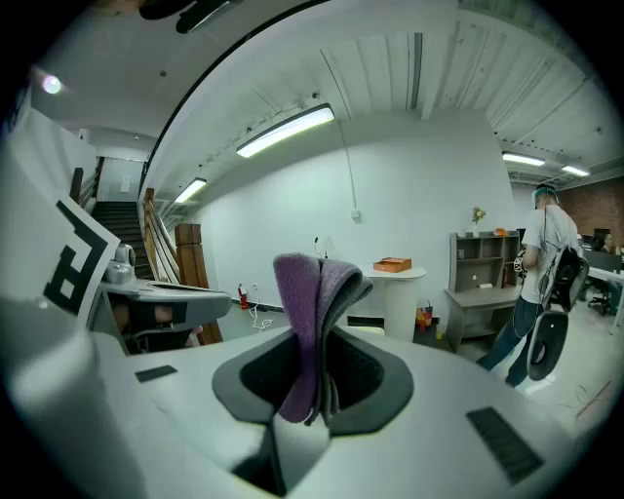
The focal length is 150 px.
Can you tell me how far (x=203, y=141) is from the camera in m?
1.420

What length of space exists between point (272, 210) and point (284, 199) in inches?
9.72

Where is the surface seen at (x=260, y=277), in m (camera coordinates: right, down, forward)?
(-0.884, 0.411, 2.300)

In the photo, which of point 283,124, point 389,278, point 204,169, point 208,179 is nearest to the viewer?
point 389,278

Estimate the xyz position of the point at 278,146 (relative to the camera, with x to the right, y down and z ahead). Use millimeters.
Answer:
(-552, -1591, 1904)

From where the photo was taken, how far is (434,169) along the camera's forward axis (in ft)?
3.824

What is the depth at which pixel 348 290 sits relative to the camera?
9.8 centimetres

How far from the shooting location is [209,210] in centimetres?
281.3

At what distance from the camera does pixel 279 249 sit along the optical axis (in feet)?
6.816

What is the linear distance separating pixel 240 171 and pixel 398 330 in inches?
125.36

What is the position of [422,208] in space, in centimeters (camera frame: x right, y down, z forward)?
(110.5, -45.4, 128.2)

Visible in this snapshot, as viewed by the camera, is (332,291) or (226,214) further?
(226,214)

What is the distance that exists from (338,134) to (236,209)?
79.64 inches

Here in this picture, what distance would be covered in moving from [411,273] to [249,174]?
2645 mm

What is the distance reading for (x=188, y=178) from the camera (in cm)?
221.4

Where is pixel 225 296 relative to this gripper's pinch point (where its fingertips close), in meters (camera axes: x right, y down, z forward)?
(-0.101, 0.001, 0.052)

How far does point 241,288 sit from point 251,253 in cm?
65.5

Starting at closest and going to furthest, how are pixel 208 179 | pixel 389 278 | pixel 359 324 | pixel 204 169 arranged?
pixel 389 278, pixel 359 324, pixel 204 169, pixel 208 179

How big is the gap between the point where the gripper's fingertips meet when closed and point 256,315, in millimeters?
2411

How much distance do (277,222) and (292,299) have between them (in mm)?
2061

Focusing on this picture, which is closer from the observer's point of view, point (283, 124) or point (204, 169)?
point (283, 124)

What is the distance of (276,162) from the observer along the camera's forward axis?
1.943 meters

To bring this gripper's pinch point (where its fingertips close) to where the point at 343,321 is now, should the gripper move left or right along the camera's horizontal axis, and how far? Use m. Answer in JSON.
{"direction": "right", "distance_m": 0.296}

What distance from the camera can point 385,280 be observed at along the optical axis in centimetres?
114.1

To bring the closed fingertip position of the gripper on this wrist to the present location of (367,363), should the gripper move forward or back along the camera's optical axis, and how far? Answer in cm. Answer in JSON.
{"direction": "back", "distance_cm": 4.6}

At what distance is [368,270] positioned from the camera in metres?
1.293
